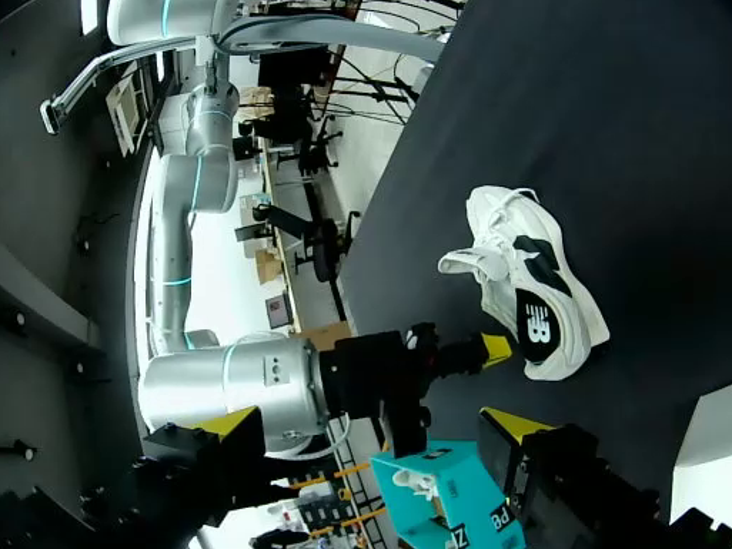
What is the true 3D distance from the surface at (x=417, y=187) to the surface at (x=233, y=437) (m)? A rough figure will do. Reply in plain English.
Estimated: 0.63 m.
Of the two, the surface at (x=457, y=208) and the surface at (x=351, y=399), which one is farther back? Reply in plain English.
Looks like the surface at (x=457, y=208).
depth of the surface at (x=233, y=437)
(Unit: m) A rough figure will do. Reply in plain English.
Looks like 0.07 m.
